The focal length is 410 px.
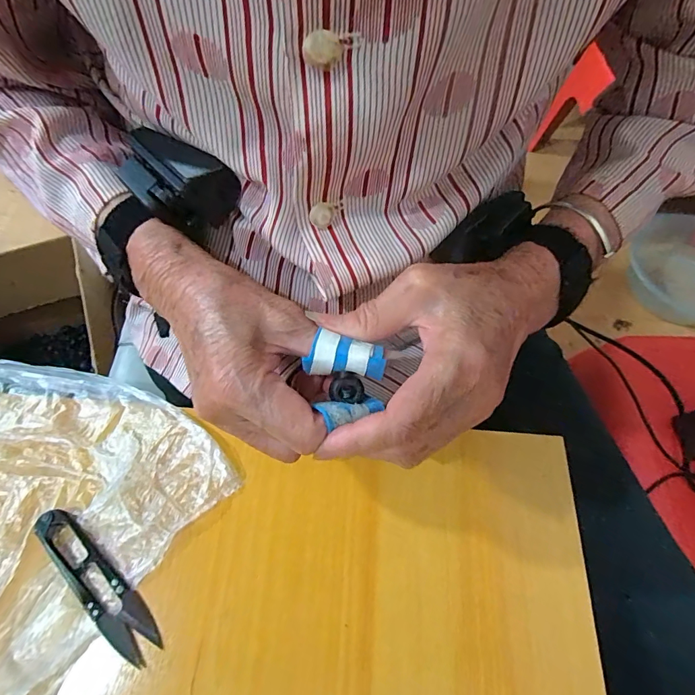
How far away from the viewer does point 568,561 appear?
257 mm

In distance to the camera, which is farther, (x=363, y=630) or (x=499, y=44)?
(x=363, y=630)

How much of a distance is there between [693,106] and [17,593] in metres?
0.473

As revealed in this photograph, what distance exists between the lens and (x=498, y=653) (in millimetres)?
236

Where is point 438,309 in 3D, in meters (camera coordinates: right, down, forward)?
(0.045, -0.019, 0.204)

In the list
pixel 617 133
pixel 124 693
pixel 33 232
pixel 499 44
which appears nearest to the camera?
pixel 499 44

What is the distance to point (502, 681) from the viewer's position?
23.0 centimetres

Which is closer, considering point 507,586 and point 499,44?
point 499,44

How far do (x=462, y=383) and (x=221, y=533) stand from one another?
0.594ft

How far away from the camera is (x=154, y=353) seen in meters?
0.334

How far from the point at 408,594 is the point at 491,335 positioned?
0.166 meters

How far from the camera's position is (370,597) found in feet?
0.806

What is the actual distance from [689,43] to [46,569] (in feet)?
1.494

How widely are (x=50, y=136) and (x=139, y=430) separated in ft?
0.597

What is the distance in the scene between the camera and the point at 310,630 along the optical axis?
0.778 feet

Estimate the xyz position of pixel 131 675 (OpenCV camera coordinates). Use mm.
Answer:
(-116, 176, 223)

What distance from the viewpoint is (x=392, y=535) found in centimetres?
26.3

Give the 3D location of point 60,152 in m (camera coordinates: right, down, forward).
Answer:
(-0.158, -0.108, 0.228)

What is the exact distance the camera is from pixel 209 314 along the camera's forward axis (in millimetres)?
198

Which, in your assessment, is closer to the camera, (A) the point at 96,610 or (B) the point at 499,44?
(B) the point at 499,44

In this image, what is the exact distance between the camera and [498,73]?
17.4 cm

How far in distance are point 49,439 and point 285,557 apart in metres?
0.175

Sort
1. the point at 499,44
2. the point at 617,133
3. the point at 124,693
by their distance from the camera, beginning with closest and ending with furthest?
the point at 499,44 < the point at 124,693 < the point at 617,133
